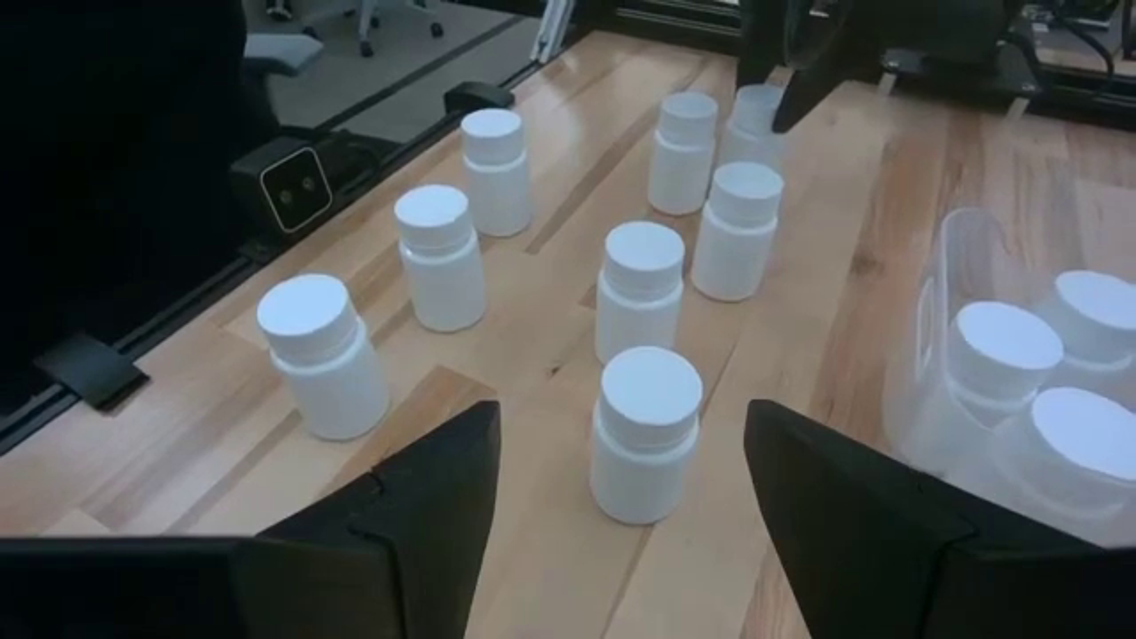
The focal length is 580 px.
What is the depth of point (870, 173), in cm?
43.5
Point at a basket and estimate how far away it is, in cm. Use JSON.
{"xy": [941, 362], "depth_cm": 21.8}
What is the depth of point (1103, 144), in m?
0.47
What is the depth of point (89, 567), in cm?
3.6
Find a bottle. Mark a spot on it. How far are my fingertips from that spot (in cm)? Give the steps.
Where the fingertips would meet: pixel (623, 424), depth ~ 10.9 cm
Bottle: pixel (643, 432), depth ~ 19.6 cm
Forward = object depth - fingertip depth = 19.6 - 10.9 = 8.7 cm
Right of the fingertips ~ 1.5 cm
Down from the fingertips ~ 1.7 cm
Total distance = sqrt(forward**2 + right**2 + down**2) = sqrt(8.7**2 + 1.5**2 + 1.7**2) = 9.0 cm
